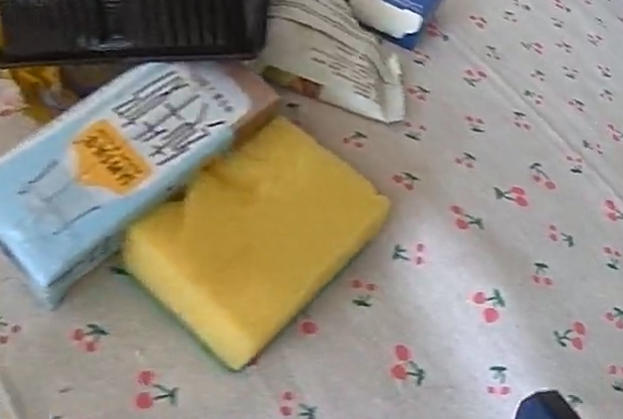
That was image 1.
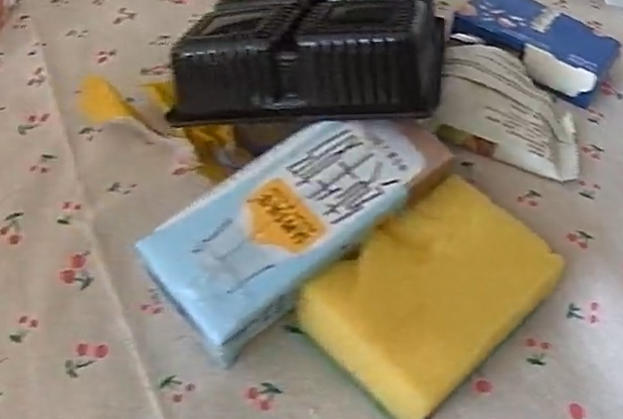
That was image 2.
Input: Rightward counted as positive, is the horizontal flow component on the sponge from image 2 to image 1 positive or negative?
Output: Negative
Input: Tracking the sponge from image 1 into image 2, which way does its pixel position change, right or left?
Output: Right
